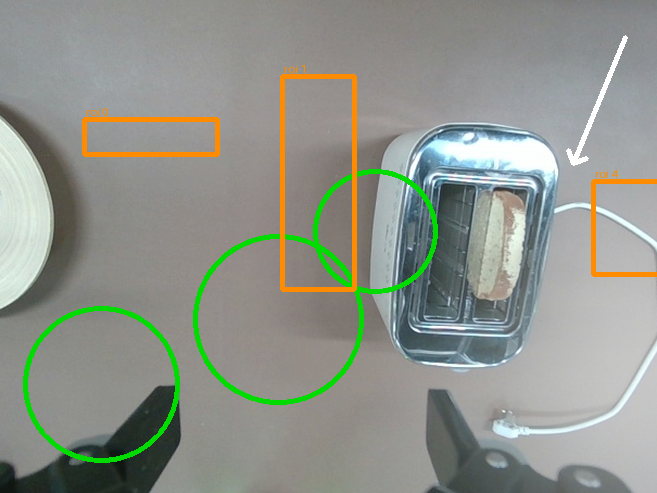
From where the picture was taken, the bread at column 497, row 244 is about 38.0 cm away.
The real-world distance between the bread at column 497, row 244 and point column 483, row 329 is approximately 10.1 cm.
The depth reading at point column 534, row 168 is 39.7 cm.
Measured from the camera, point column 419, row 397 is 64.8 cm away.
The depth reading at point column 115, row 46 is 52.2 cm.
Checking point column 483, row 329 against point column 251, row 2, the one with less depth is point column 483, row 329.
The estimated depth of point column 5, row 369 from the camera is 60.6 cm.
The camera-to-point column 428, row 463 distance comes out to 67.5 cm.
